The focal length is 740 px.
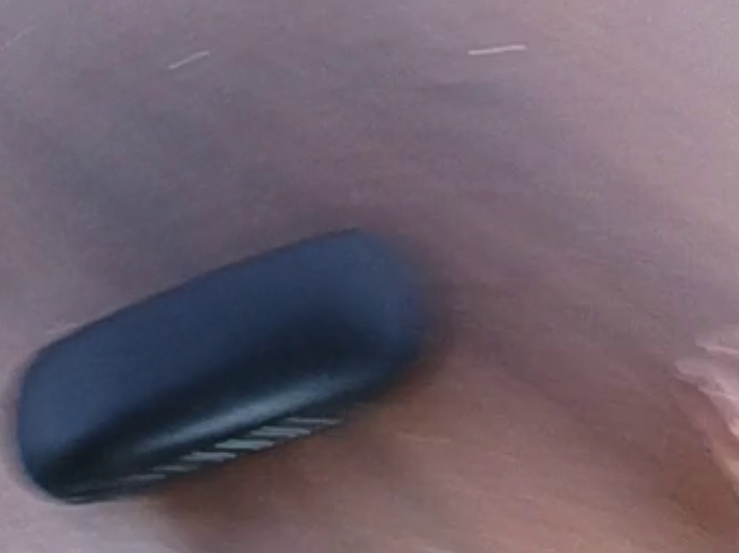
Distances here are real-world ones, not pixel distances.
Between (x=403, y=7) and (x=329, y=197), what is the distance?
102 millimetres

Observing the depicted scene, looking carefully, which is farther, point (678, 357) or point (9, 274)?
point (9, 274)

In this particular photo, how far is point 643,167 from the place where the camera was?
26.8 centimetres

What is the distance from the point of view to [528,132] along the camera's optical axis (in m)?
0.284

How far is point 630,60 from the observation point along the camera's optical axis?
288mm

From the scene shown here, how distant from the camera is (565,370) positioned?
0.801ft

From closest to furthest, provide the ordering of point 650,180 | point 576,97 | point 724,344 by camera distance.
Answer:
point 724,344 → point 650,180 → point 576,97

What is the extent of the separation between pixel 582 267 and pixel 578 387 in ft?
0.143

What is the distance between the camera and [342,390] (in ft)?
0.742

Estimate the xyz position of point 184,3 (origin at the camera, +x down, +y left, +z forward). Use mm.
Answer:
(-142, 92, 357)

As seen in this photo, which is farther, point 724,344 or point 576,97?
point 576,97

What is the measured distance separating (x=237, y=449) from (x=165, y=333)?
0.046 metres

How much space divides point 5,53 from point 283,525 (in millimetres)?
312

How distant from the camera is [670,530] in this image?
8.50 inches

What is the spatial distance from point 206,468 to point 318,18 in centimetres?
20.7

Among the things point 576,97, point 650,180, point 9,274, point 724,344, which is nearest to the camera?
point 724,344

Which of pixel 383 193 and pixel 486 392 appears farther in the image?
pixel 383 193

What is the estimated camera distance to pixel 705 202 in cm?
25.7

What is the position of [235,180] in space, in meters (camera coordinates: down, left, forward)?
(-0.040, 0.055, 0.304)

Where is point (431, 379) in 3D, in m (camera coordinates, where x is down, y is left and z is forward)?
(0.035, -0.022, 0.253)

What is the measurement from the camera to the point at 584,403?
238 mm

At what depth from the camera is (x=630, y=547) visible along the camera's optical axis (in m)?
0.217

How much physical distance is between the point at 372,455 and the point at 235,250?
10.0 cm
